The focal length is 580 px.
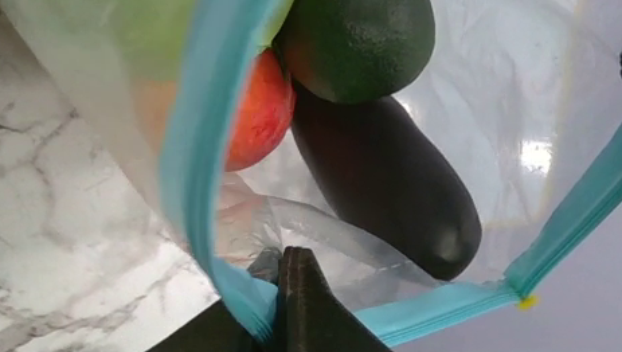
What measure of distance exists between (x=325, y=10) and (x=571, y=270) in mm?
549

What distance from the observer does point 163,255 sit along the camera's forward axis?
36.5cm

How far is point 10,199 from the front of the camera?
0.871 feet

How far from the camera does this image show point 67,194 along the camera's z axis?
292 millimetres

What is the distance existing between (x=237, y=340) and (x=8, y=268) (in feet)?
0.748

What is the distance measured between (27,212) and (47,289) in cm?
4.4

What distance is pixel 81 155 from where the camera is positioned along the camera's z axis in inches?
11.62

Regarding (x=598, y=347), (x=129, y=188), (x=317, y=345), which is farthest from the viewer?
(x=598, y=347)

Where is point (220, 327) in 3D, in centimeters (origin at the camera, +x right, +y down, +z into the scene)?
(-1.4, 2.4, 9.2)

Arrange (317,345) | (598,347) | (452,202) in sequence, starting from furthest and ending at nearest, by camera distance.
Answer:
(598,347) → (452,202) → (317,345)

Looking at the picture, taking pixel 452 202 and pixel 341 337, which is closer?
pixel 341 337

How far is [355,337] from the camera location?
8.8cm

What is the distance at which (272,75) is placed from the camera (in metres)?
0.214

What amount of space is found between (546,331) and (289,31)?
577 millimetres

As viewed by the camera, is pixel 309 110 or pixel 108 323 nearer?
pixel 309 110

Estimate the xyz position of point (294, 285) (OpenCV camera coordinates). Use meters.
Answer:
(-0.003, 0.021, 0.113)

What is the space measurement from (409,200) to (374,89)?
0.043 meters

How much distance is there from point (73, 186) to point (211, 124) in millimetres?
221

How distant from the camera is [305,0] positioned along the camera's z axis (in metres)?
0.193

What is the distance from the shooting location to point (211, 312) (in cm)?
9.8

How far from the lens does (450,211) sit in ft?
0.698

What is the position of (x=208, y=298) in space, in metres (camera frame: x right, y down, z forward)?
(-0.073, 0.088, 0.417)
